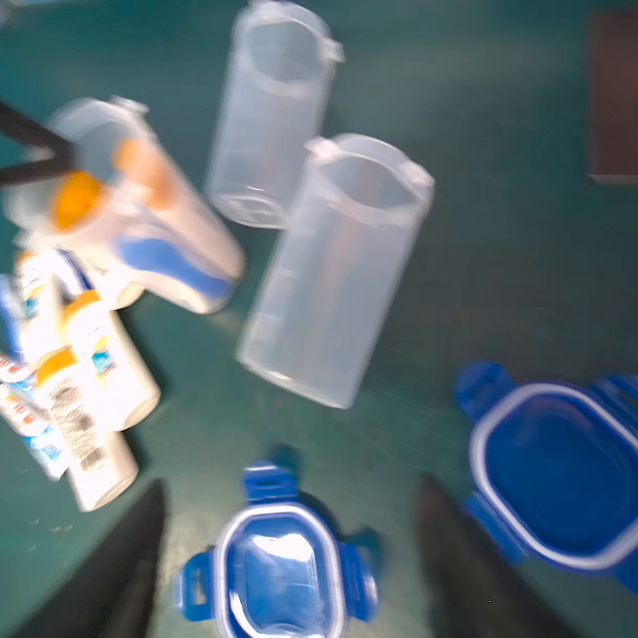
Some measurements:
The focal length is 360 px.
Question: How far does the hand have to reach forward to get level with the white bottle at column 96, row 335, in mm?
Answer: 189 mm along the approach axis.

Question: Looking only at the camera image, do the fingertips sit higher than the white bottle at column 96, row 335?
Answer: No.

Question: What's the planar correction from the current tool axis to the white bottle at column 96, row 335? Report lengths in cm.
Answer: Shift 15.7 cm to the left and 7.0 cm down.

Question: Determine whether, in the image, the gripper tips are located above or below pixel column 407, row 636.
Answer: The gripper tips appear above pixel column 407, row 636 in the image.

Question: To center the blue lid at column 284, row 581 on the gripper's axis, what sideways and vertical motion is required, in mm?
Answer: To line the gripper up with the blue lid at column 284, row 581 in its own frame, it should move 1 mm to the left and 154 mm down.

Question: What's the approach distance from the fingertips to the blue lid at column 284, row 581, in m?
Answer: Looks like 0.061 m.

